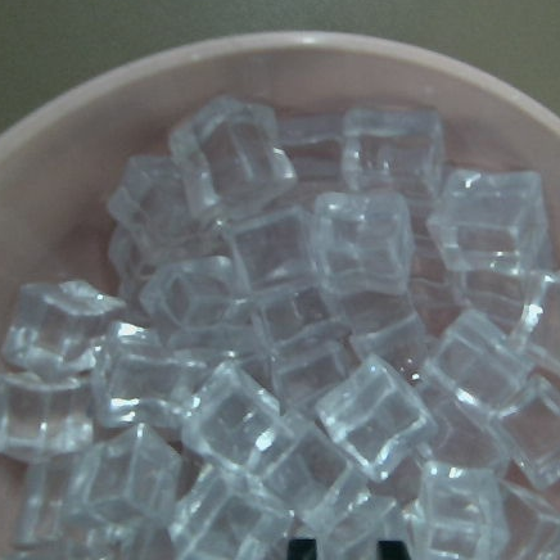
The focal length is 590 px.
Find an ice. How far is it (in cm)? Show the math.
Location: (32, 419)
Edge pixels: (28, 462), (38, 379)
Apparent size = √((38 − 28)² + (462 − 379)²) = 84 px
True size ≈ 2.3 cm
Distance = focal length × true size ÷ apparent size = 590 × 2.3 ÷ 84 = 16.2 cm
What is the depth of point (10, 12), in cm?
20.3
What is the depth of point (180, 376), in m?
0.17
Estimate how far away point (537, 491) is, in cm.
18.5
